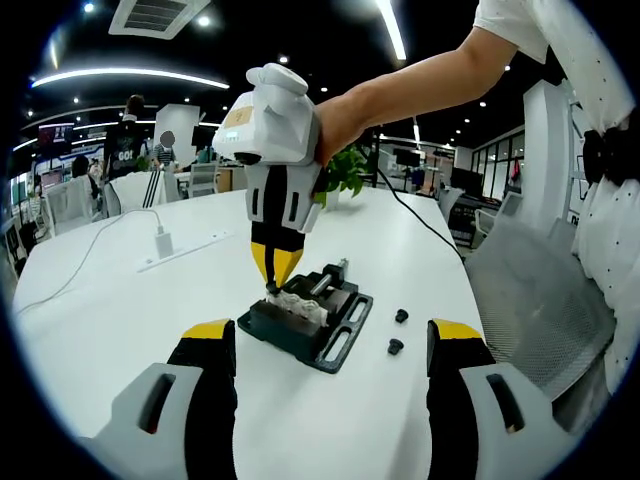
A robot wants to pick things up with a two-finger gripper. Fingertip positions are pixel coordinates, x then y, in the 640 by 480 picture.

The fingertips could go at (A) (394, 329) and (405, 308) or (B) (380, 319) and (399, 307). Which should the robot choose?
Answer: A

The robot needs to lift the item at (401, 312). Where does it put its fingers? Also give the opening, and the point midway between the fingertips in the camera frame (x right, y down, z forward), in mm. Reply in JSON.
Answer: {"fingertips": [[397, 306], [402, 331]], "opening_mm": 55, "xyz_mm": [101, 119, 268]}

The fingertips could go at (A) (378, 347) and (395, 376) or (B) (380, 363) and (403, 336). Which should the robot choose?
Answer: B

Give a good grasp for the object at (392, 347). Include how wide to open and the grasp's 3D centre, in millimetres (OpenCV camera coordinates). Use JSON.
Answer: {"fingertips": [[384, 335], [402, 362]], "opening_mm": 47, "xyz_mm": [76, 135, 213]}

